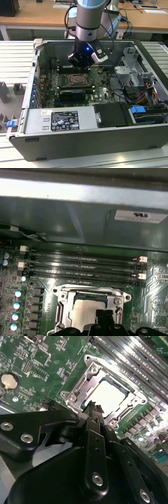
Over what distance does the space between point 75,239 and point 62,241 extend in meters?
0.02

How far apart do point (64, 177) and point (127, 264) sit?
157mm

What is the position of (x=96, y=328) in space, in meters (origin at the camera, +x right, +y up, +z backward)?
(0.009, -0.054, -0.107)

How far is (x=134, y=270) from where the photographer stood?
193 mm

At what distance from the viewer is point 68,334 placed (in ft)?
0.34

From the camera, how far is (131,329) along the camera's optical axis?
18.9 centimetres

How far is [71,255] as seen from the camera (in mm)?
205

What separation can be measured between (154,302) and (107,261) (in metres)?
0.08

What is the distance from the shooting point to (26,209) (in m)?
0.12

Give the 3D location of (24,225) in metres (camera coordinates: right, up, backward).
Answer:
(-0.060, 0.027, -0.163)

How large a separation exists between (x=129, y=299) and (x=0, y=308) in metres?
0.17

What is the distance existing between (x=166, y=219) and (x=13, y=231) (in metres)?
0.15

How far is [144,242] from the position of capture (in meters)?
0.17

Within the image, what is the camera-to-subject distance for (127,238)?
0.508 ft

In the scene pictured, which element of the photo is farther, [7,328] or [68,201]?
[7,328]

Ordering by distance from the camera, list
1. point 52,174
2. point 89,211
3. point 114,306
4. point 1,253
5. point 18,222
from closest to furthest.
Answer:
point 52,174 → point 89,211 → point 18,222 → point 114,306 → point 1,253

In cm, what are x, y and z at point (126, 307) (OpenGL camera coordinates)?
(5.4, -7.1, -19.3)

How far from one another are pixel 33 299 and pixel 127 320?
12.2 centimetres

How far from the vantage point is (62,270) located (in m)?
0.20

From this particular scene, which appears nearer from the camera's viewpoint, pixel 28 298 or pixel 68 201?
pixel 68 201

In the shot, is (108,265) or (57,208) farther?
(108,265)

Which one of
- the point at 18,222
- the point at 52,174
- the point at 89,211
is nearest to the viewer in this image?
the point at 52,174

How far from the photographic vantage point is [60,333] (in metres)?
0.10
